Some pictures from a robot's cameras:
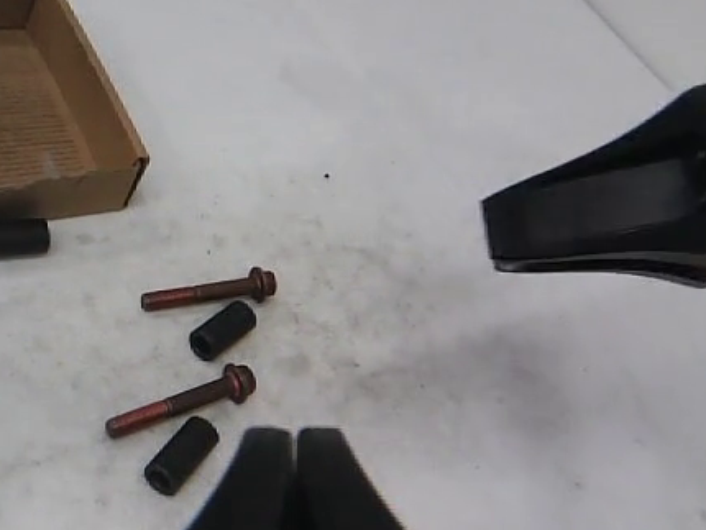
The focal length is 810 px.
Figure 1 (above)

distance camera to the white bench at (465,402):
46.3cm.
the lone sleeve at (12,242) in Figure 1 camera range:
38.0cm.
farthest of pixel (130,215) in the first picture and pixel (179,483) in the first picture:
Pixel (130,215) in the first picture.
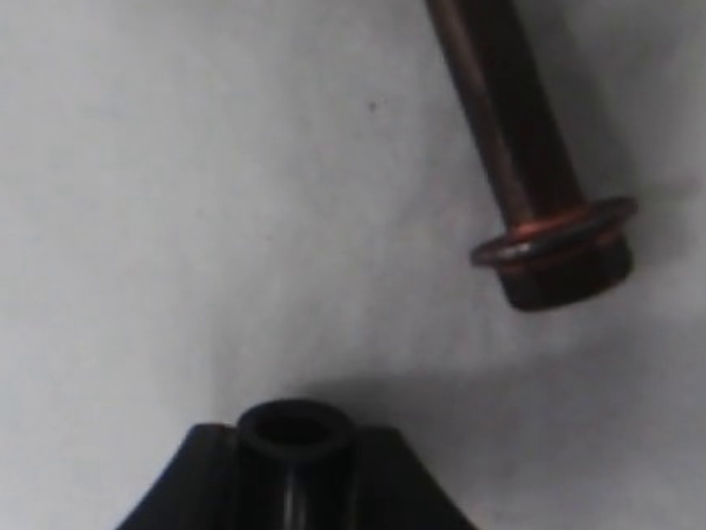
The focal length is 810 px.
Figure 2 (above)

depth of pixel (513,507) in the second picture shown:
12.6cm.
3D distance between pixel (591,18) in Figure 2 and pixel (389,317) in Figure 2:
4.9cm.
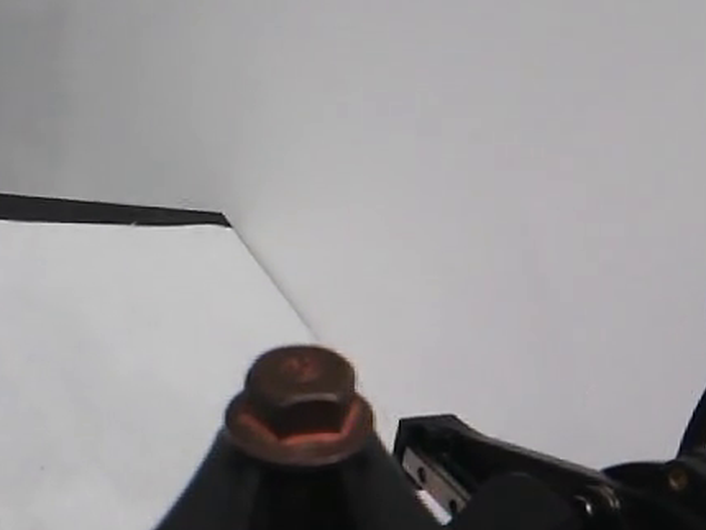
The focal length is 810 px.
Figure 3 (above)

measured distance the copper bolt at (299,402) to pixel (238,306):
71.6cm.
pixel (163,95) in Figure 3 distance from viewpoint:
92.8cm.
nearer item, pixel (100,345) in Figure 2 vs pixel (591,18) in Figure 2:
Pixel (591,18) in Figure 2.
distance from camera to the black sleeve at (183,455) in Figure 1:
34.9cm.
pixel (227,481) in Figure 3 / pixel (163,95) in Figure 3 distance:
88.6cm.
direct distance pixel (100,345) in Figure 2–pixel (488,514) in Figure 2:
6.9cm.
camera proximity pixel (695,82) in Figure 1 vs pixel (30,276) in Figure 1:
Pixel (30,276) in Figure 1.
